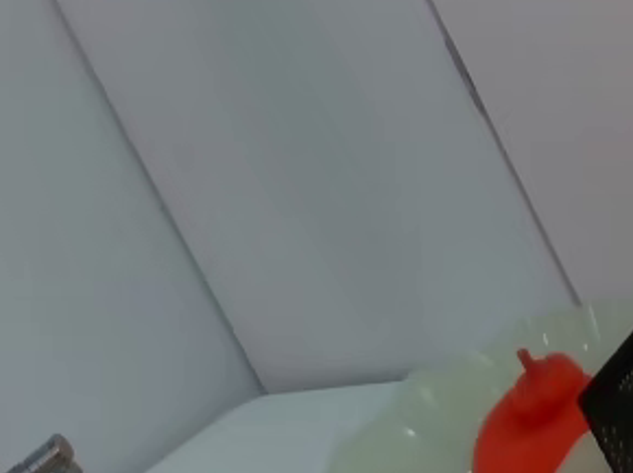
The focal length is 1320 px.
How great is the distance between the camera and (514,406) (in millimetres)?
600

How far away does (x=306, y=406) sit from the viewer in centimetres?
99.3

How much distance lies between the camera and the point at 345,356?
995 mm

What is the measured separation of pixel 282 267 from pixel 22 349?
210 millimetres

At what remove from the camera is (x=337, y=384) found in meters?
1.03

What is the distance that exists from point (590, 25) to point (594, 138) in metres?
0.07

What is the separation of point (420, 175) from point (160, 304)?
0.33m

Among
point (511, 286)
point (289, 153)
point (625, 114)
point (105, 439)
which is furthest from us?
point (105, 439)

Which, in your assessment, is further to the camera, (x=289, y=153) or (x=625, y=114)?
(x=289, y=153)

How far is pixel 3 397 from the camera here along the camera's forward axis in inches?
38.99

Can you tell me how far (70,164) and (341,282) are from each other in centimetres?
25.0

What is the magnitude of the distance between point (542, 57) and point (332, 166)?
216 mm

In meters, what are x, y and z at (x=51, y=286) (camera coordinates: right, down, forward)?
(-0.207, 0.039, 1.024)

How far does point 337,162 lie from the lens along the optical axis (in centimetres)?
88.8

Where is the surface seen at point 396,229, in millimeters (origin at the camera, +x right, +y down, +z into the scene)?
(53, -4, 878)

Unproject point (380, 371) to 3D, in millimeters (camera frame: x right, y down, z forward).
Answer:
(47, 99, 970)

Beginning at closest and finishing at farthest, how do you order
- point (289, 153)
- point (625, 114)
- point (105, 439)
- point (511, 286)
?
1. point (625, 114)
2. point (511, 286)
3. point (289, 153)
4. point (105, 439)

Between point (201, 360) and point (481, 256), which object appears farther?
point (201, 360)

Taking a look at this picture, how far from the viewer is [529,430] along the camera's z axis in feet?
1.91

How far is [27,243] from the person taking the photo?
101.7 centimetres

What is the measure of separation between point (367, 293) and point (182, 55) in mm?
220

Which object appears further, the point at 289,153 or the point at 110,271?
the point at 110,271

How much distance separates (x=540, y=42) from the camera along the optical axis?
71.2cm
